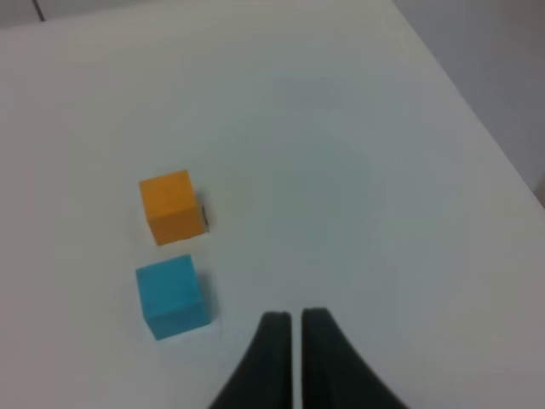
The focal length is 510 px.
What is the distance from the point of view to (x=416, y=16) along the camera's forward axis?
0.59 m

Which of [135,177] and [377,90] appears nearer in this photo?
[135,177]

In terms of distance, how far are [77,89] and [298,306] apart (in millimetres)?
350

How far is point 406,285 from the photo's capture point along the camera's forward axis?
0.39 metres

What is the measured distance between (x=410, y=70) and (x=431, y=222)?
0.20 meters

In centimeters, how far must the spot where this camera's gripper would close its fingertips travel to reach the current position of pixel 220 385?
25.4

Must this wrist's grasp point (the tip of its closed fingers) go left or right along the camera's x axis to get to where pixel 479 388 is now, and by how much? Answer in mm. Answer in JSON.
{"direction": "right", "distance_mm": 134}

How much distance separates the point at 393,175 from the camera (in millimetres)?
462

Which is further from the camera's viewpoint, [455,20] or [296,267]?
[455,20]

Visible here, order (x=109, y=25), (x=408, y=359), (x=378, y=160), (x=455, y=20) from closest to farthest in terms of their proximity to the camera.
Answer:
1. (x=408, y=359)
2. (x=378, y=160)
3. (x=455, y=20)
4. (x=109, y=25)

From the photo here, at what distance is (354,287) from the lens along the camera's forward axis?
0.40 m

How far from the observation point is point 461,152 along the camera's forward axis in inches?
18.73

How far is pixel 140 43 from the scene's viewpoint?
0.61 m

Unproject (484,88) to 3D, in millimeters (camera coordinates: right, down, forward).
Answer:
(203, -113, 491)

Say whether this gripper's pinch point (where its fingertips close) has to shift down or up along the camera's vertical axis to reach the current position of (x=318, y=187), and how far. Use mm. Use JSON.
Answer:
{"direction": "up", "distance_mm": 49}

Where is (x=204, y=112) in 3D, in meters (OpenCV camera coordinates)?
(-0.068, -0.097, 0.526)

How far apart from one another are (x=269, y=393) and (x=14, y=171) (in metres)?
0.47

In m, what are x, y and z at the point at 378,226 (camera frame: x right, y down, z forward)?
(0.090, 0.015, 0.430)

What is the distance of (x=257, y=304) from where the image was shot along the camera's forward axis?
0.39m

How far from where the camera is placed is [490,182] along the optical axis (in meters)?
0.45

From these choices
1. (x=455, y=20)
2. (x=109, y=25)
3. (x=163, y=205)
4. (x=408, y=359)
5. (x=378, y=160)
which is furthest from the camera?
(x=109, y=25)

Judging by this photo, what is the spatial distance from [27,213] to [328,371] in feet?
1.41

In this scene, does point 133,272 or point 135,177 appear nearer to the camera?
point 133,272

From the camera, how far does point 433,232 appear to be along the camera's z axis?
0.42m

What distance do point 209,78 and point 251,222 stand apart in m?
0.20

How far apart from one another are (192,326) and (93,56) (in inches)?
14.52

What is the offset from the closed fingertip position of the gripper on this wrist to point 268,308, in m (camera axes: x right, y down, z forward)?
(-0.006, 0.045, 0.269)
